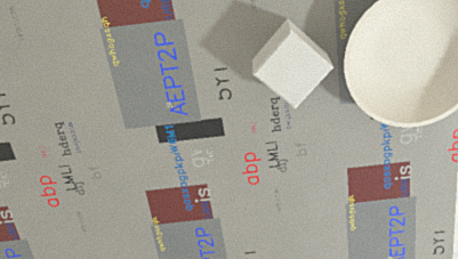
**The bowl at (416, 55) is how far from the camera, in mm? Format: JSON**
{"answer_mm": 365}

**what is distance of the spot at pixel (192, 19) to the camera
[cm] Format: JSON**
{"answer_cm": 36.8}

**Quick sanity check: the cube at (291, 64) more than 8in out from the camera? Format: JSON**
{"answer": true}

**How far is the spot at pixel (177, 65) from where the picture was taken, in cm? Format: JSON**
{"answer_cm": 38.1}

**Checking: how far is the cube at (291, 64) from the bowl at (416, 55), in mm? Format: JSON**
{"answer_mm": 95}

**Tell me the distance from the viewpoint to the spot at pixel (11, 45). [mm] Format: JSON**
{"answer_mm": 381}

